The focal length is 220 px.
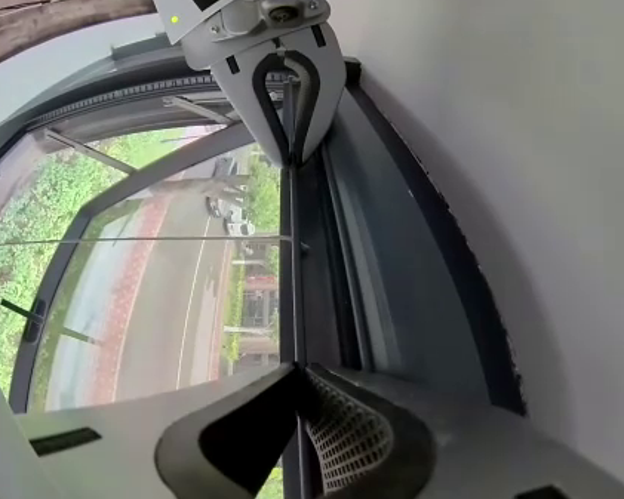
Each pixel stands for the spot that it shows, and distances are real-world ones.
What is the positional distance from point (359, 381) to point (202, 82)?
1.664ft

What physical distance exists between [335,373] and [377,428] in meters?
0.037

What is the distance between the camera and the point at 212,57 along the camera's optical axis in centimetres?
12.2

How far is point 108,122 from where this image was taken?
1.241 ft

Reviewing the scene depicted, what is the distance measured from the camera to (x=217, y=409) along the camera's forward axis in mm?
60

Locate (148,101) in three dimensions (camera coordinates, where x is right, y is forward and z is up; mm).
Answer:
(-335, 351, 314)

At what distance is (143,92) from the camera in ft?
1.069

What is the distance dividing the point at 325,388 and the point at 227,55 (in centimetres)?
21.1

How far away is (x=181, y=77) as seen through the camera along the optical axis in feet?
1.090

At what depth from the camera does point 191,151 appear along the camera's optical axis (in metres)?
0.457

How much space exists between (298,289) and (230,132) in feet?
1.552

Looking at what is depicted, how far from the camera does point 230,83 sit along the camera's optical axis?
13.9 cm

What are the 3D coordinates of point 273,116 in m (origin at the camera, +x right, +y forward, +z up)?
(-0.029, 0.159, 0.105)

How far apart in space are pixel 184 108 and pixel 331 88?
42.6cm

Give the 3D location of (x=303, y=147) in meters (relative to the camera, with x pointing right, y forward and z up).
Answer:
(-0.007, 0.176, 0.085)

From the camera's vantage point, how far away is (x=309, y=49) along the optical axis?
0.130 metres

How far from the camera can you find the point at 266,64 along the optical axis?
135mm
